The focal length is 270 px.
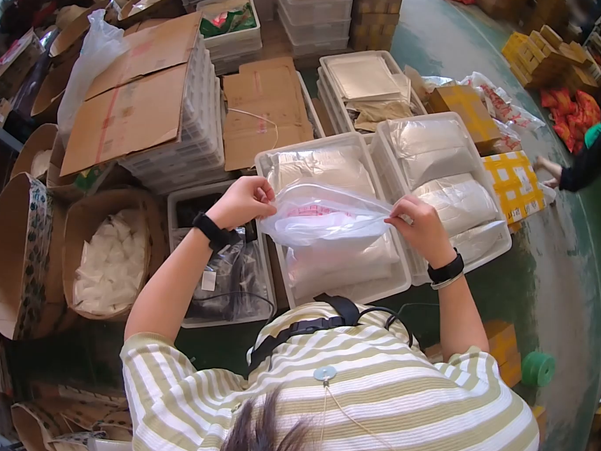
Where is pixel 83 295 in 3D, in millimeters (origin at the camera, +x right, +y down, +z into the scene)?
(-1007, 345, 924)

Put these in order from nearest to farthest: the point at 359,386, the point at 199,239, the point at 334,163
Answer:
1. the point at 359,386
2. the point at 199,239
3. the point at 334,163

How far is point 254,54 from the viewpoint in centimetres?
147.5

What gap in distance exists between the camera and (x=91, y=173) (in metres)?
0.863

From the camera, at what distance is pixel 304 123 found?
1.206 metres

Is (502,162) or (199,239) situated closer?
(199,239)

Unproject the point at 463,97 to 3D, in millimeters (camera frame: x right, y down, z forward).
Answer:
(820, -624, 1052)

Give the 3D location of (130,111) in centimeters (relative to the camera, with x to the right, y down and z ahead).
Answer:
(-53.7, -35.6, 67.0)

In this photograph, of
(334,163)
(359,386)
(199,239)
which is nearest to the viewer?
(359,386)

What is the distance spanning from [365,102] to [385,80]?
0.212 m

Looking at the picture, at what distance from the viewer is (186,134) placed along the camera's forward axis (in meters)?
0.827

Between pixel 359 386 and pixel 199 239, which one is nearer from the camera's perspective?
pixel 359 386

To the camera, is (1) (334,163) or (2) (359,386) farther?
(1) (334,163)

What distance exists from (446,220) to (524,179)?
59.4 centimetres

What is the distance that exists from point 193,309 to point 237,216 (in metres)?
0.670

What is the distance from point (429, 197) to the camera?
2.712 ft

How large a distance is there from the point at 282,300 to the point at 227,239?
79.7cm

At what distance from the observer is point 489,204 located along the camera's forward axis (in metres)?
0.804

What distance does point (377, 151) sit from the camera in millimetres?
986

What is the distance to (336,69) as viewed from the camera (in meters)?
1.203

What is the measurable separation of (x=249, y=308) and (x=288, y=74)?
1180 millimetres

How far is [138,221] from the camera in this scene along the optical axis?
1.168 meters

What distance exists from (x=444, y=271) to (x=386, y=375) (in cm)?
22.1
